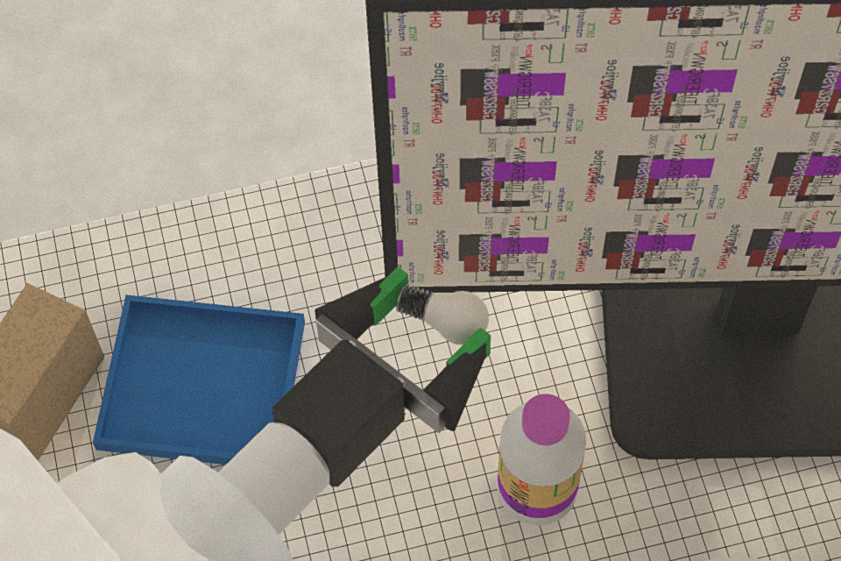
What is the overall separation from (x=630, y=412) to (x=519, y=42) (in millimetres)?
396

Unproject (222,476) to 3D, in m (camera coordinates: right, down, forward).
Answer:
(-0.097, 0.095, 0.869)

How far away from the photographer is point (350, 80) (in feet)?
7.70

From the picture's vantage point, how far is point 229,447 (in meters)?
1.25

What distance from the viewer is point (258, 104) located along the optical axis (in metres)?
2.33

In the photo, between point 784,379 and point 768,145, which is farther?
point 784,379

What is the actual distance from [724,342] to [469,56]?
1.359 ft

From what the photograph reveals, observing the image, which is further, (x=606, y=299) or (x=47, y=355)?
(x=606, y=299)

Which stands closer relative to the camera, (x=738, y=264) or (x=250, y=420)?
(x=738, y=264)

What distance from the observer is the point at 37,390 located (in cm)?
119.4

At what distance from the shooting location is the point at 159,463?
1.25 m

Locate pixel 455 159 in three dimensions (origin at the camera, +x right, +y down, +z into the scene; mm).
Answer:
(20, -70, 1032)

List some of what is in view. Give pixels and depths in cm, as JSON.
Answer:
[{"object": "bulb", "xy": [445, 311], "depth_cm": 95.1}, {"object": "bottle", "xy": [540, 460], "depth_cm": 113.3}]

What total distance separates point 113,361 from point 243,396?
95 mm

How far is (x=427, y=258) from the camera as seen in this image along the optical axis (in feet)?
3.74

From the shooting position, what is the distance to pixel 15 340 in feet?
3.95

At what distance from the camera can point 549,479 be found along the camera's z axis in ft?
3.74
